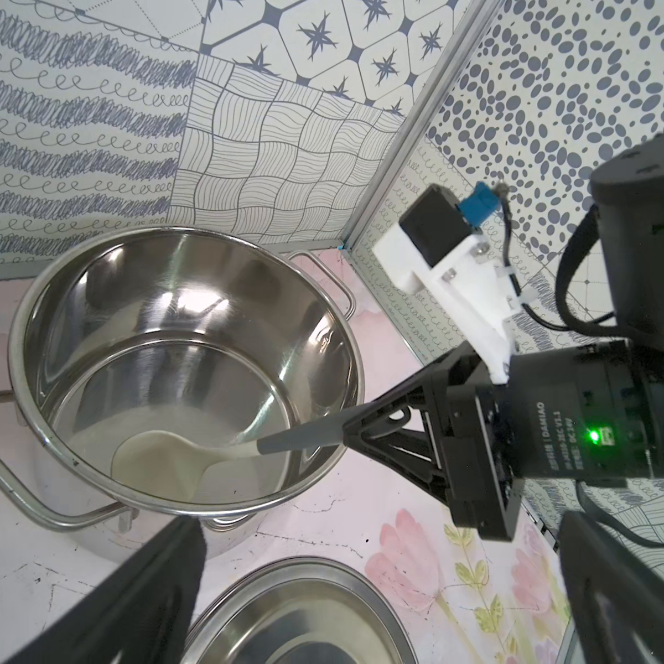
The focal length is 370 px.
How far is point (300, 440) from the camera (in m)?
0.26
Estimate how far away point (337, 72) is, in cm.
52.4
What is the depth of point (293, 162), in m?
0.60
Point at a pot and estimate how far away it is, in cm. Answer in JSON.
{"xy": [175, 330], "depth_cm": 45.7}
